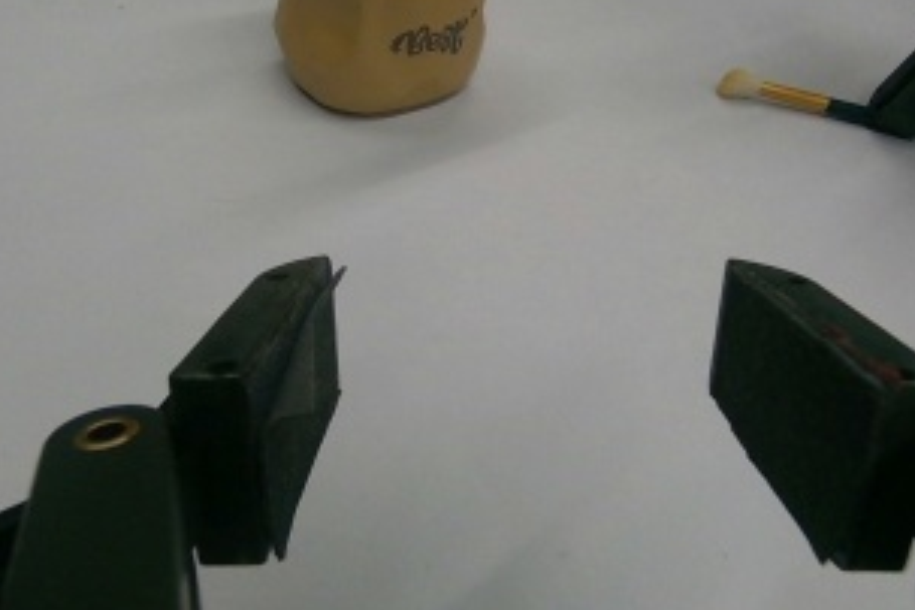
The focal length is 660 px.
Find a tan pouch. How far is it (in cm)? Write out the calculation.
Location: (378, 13)
Opposite edges: (279, 13), (481, 13)
Size in pixels = 481 - 279 = 202 px
True size ≈ 7.7 cm
Depth = focal length · true size / size in pixels = 660 · 7.7 / 202 = 25.2 cm
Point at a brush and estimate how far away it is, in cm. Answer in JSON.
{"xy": [744, 86], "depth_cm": 32.8}
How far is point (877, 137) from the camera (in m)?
0.328
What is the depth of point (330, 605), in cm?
13.6
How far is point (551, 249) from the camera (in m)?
0.227
